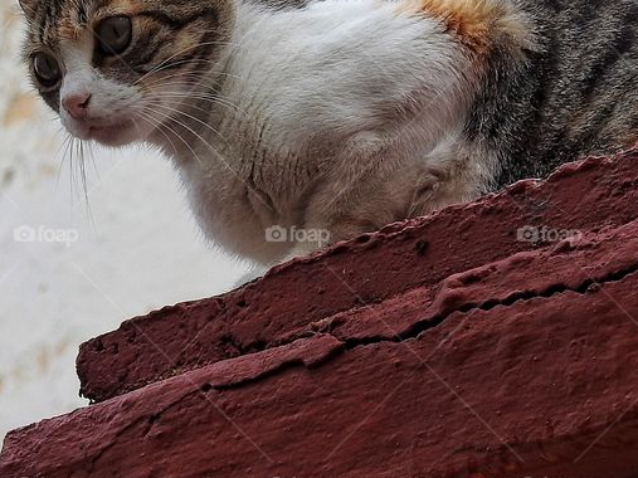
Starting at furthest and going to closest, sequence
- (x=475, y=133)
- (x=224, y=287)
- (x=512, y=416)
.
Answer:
(x=224, y=287)
(x=475, y=133)
(x=512, y=416)

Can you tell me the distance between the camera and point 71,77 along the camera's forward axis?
2465 millimetres

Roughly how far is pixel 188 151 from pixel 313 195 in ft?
1.03

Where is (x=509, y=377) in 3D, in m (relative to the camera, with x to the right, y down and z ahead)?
(0.17, 0.13, 1.37)

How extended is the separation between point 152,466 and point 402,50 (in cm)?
93

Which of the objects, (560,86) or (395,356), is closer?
(395,356)

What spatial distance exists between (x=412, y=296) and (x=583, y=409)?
26 centimetres

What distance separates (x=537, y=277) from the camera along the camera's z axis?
142 centimetres

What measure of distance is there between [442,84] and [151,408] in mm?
854

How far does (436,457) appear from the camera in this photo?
138cm

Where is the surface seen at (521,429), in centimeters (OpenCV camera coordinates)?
(18, 17, 134)

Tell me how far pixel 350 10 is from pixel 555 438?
122 centimetres

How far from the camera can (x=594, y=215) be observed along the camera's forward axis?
59.2 inches

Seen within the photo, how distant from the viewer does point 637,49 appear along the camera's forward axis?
2.22 meters

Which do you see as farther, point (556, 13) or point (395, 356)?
point (556, 13)

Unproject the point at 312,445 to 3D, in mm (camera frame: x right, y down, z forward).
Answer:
(-6, 200, 1449)

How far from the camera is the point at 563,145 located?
7.09ft

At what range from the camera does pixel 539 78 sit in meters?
2.26

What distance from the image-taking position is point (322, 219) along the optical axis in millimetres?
2216

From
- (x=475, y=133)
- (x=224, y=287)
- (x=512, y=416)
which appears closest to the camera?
(x=512, y=416)

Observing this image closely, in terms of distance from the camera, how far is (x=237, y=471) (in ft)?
4.86

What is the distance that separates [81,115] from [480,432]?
1.24 meters

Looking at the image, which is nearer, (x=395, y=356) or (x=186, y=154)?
(x=395, y=356)
